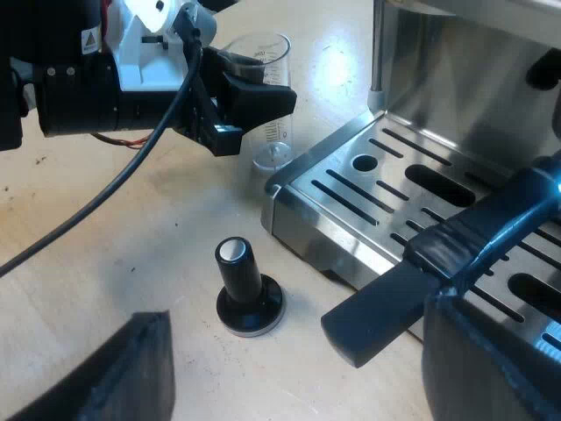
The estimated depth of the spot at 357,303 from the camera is 8 inches.
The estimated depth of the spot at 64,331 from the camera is 16 inches.
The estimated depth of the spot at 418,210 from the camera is 15 inches.
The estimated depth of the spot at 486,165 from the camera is 16 inches.
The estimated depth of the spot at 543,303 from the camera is 13 inches.
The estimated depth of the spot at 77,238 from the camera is 19 inches.
